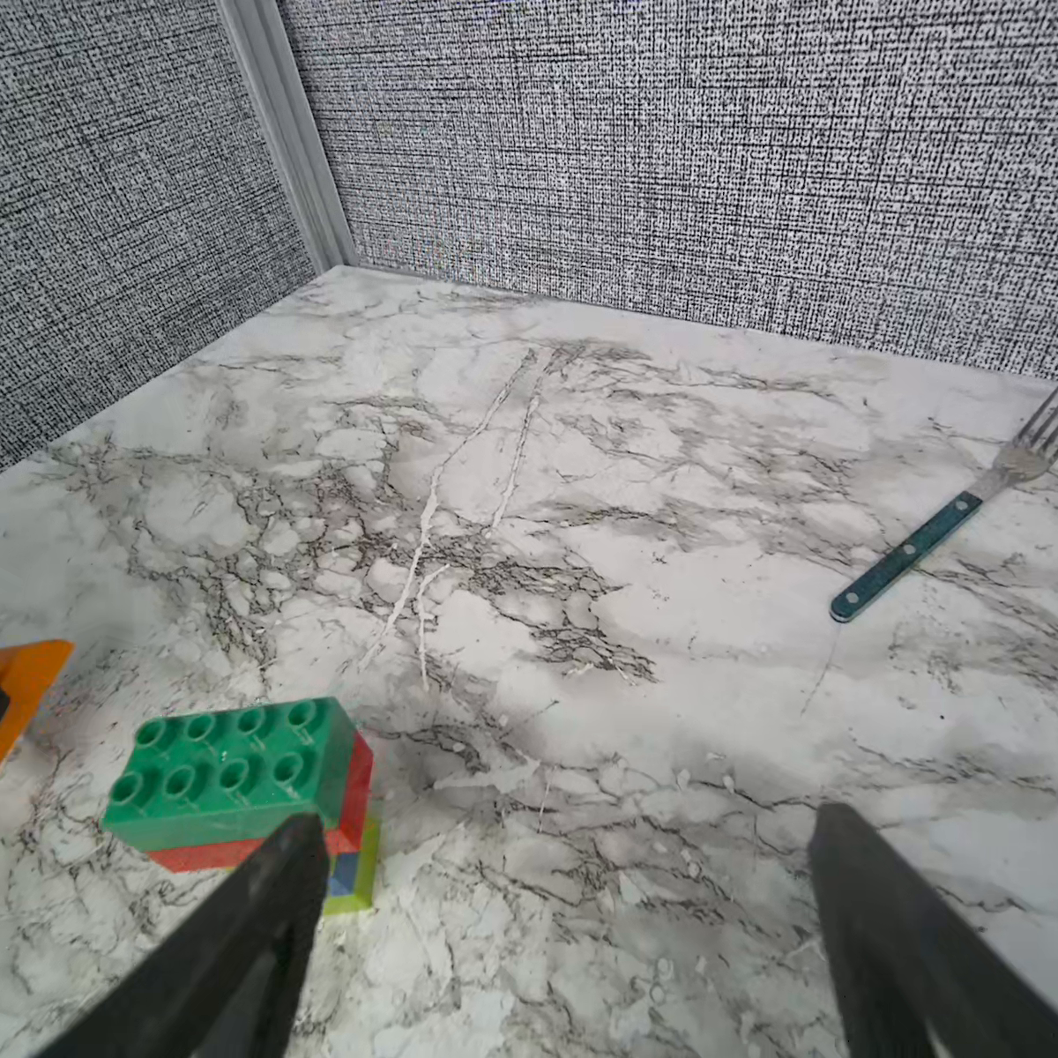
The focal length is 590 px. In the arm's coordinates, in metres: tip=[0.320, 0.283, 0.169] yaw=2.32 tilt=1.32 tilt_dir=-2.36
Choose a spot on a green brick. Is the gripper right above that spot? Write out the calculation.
Green brick: pixel (224, 773)
Where the gripper would land: (623, 1055)
Offset right in the image ≈ -0.109 m
Offset up in the image ≈ 0.046 m
Image right, in the arm's axes = (cos(yaw), sin(yaw)) = (cos(2.32), sin(2.32)) = (-0.681, 0.732)
Image up, in the arm's axes = (-sin(yaw), cos(yaw)) = (-0.732, -0.681)
Move = offset right × image right + offset up × image up = -0.109 × (-0.681, 0.732) + 0.046 × (-0.732, -0.681) = (0.041, -0.111) m
Goal = tip + move = (0.320, 0.283) + (0.041, -0.111) = (0.361, 0.172) m
Length of the move = √(0.041² + (-0.111)²) = 0.118 m
Lined up (within 0.02 m)? 0.118 ≥ 0.02, so no
